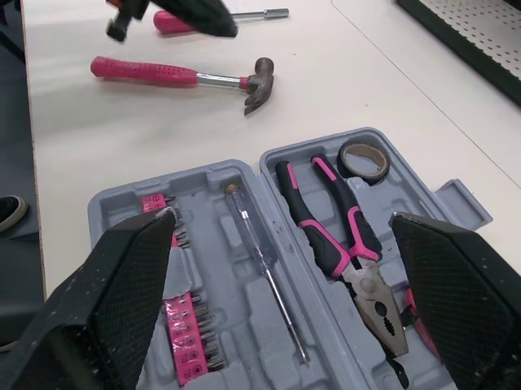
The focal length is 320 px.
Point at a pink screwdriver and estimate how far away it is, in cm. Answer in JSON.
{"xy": [167, 23], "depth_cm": 37.4}
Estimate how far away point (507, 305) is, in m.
0.059
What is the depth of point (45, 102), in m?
0.308
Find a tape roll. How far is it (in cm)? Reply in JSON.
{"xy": [373, 153], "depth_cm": 28.1}
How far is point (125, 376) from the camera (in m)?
0.067
